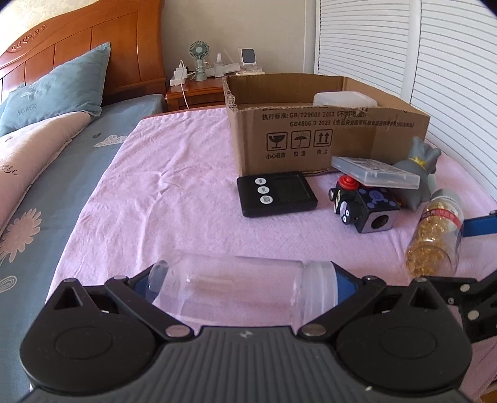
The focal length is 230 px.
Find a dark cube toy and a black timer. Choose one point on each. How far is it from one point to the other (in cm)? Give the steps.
Dark cube toy: pixel (371, 209), depth ~ 16.3 cm
Black timer: pixel (271, 193), depth ~ 20.9 cm
Offset across the image ~ 7.7 cm
Depth offset = 20.9 - 16.3 = 4.6 cm
Total distance = sqrt(offset across the image**2 + depth offset**2) = sqrt(7.7**2 + 4.6**2) = 9.0 cm
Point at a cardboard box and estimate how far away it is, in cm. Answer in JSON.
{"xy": [278, 132], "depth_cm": 20.4}
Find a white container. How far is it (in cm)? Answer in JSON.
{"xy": [337, 98], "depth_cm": 28.5}
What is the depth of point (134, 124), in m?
0.648
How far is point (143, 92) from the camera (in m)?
0.926
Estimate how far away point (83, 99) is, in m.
0.679
